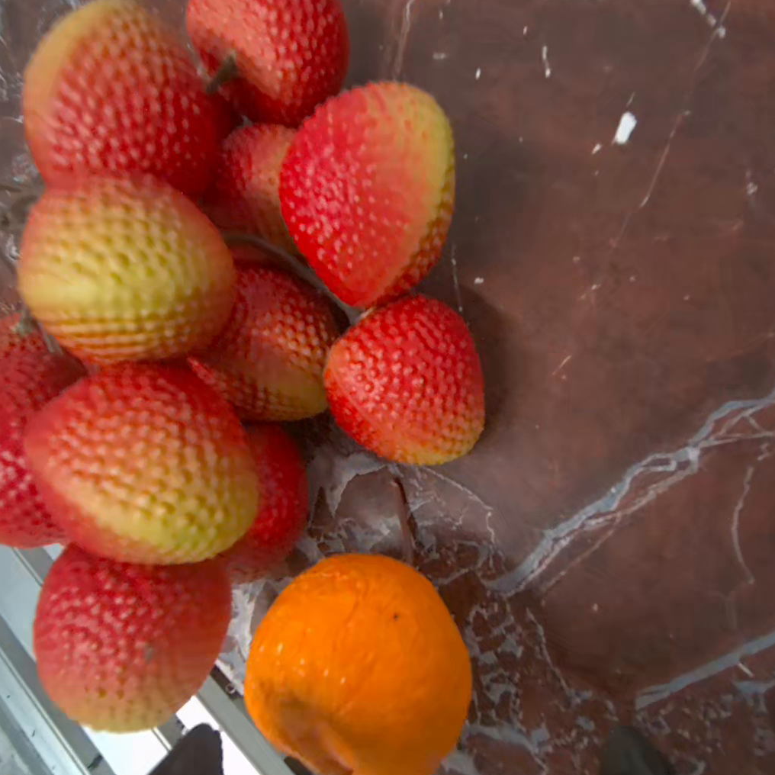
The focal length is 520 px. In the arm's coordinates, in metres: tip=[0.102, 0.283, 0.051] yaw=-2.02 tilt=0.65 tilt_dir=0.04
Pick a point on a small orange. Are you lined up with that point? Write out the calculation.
Small orange: at (357, 690)
Where the gripper would land, going straight down: (412, 733)
Error right in the image ~ -0.010 m
Error up in the image ~ 0.009 m
Image right, in the arm's axes = (cos(yaw), sin(yaw)) = (cos(-2.02), sin(-2.02)) = (-0.434, -0.901)
Image up, in the arm's axes = (-sin(yaw), cos(yaw)) = (0.901, -0.434)
Move = error right * image right + error up * image up = -0.010 * (-0.434, -0.901) + 0.009 * (0.901, -0.434) = (0.012, 0.005) m
New position = tip + move = (0.102, 0.283) + (0.012, 0.005) = (0.114, 0.288) m
Length of the move = sqrt(0.012**2 + 0.005**2) = 0.013 m
Lined up (within 0.02 m)? 0.013 < 0.02, so yes
